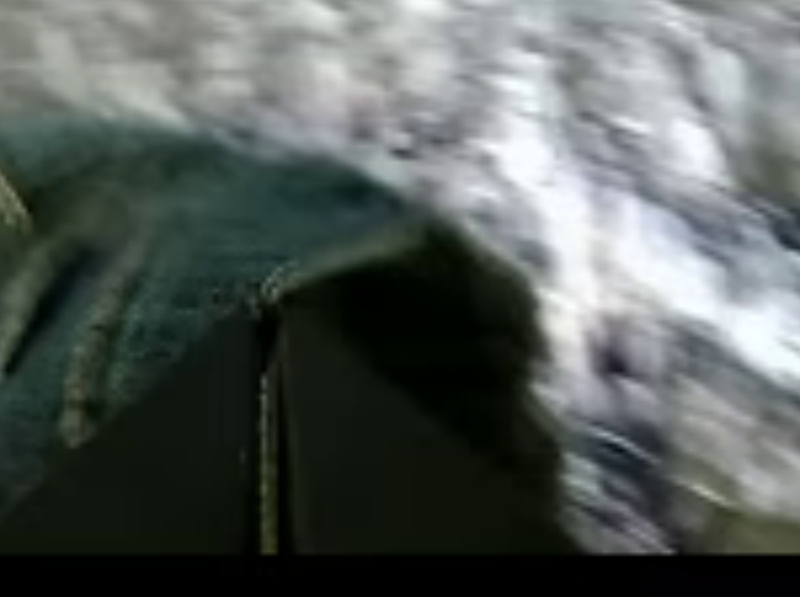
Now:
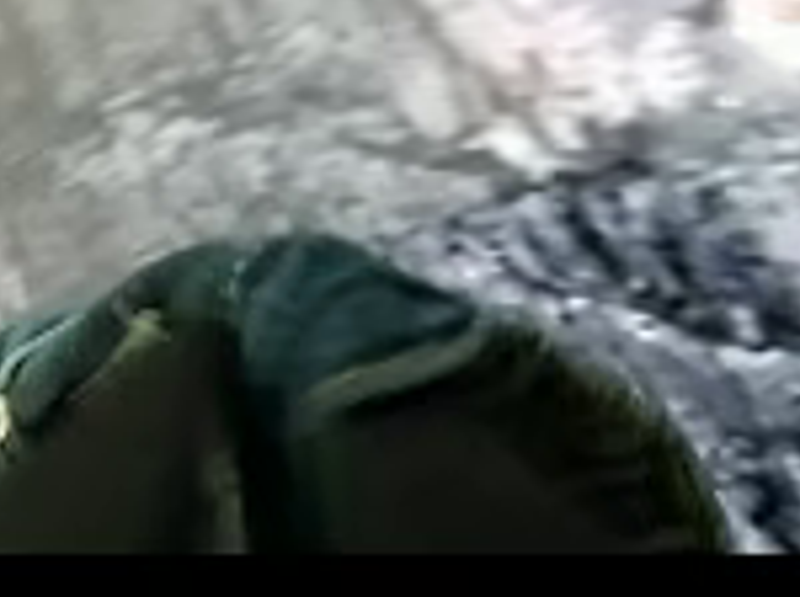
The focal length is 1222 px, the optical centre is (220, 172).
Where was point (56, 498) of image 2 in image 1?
on the gripper
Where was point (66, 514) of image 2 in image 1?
on the gripper
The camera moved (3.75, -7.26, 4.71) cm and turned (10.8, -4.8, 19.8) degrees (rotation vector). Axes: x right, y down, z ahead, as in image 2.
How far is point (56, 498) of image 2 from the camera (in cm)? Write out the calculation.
Match in image 1: it moves with the camera, so can't triangulate
Estimated depth ≈ 10.7 cm
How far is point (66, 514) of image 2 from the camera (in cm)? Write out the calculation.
Match in image 1: it moves with the camera, so can't triangulate
Estimated depth ≈ 10.4 cm
